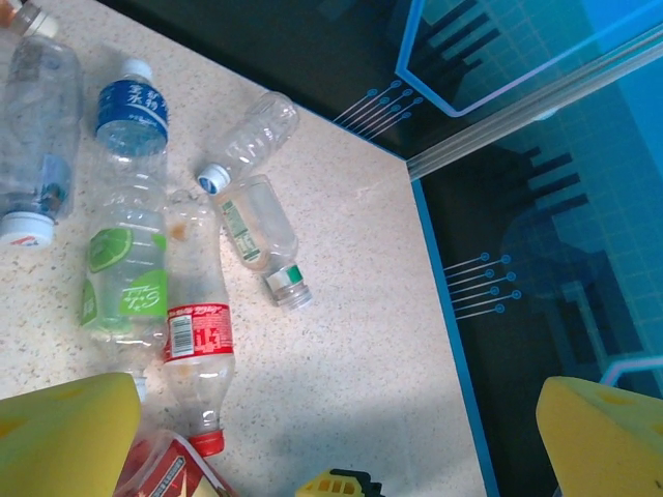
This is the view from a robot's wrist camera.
### Could you estimate how far the red-labelled bottle at x=197, y=342 is from the fingertips of the gripper?
about 28.0 centimeters

### what's the forward distance to the green-labelled bottle at x=123, y=286 from the fingertips along the gripper's pointing direction
about 19.6 centimeters

### Would the gripper have to move left or right to meet the green-labelled bottle at x=123, y=286?
left

